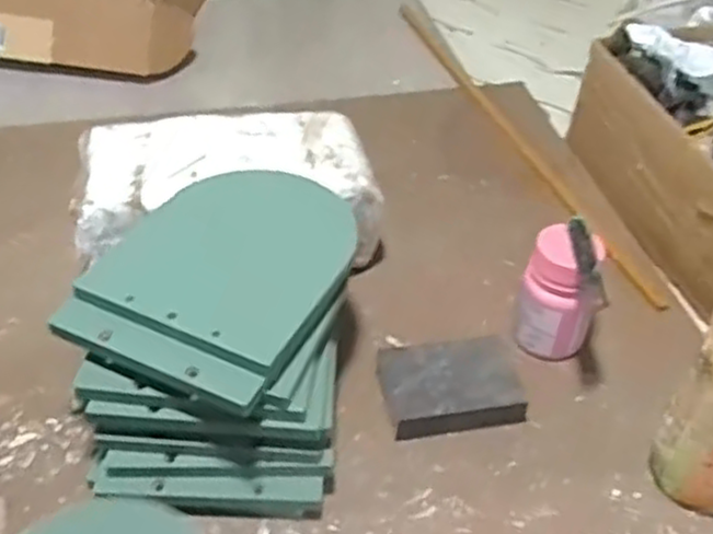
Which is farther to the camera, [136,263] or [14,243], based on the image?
[14,243]

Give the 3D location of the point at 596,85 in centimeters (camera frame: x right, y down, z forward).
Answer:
(25.1, -19.0, 85.5)

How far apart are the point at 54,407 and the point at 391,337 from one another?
0.266 meters

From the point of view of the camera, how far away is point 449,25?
1118mm

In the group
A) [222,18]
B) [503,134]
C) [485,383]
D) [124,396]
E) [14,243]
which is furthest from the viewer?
[222,18]

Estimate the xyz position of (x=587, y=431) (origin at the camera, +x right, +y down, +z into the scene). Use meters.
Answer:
(0.172, 0.123, 0.607)

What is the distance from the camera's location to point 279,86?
95.8 centimetres

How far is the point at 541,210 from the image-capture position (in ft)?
2.657

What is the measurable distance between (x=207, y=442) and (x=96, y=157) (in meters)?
0.265

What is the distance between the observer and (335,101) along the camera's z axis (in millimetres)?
954

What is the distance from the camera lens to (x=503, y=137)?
0.911 m

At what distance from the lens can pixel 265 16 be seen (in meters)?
1.071

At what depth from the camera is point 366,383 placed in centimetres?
63.1

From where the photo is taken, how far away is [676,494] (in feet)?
1.829

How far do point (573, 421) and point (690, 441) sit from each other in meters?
0.101

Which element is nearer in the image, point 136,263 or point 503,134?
point 136,263

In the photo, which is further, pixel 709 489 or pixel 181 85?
pixel 181 85

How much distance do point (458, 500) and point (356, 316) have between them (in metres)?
0.186

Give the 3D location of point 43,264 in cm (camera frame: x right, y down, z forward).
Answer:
(-28.0, -0.2, 73.0)

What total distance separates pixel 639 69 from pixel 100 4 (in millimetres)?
582

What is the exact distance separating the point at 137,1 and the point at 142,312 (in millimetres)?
526

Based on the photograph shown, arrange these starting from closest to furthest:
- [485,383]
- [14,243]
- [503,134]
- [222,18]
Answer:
[485,383], [14,243], [503,134], [222,18]

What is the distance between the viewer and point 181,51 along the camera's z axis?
3.105 ft
